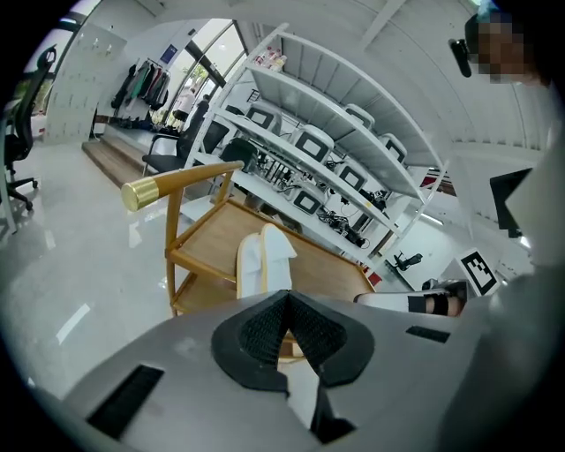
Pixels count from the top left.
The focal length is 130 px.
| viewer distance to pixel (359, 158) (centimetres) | 126.8 |
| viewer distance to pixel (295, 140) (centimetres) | 88.6 |
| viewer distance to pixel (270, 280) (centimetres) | 20.2 |
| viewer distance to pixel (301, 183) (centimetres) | 110.7 |
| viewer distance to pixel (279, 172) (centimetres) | 483.2 |
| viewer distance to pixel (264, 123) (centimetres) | 92.2 |
